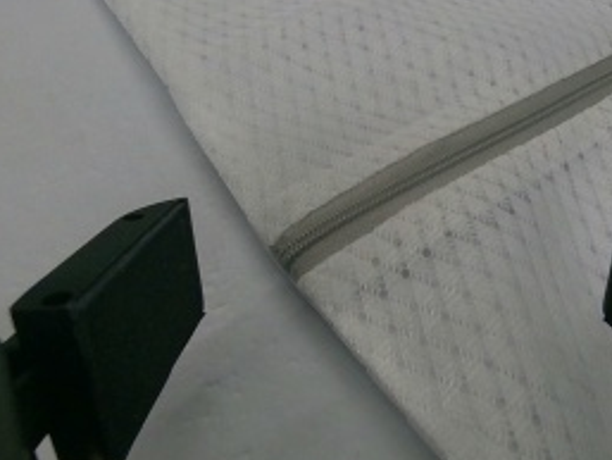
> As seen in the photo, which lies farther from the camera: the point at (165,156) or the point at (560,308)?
point at (165,156)
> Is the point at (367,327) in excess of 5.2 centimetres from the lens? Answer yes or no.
Yes.
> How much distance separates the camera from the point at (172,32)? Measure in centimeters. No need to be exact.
17
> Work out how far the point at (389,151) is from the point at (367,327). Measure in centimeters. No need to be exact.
5
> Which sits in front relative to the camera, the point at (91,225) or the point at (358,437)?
point at (358,437)
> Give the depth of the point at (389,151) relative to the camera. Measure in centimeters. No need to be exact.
14
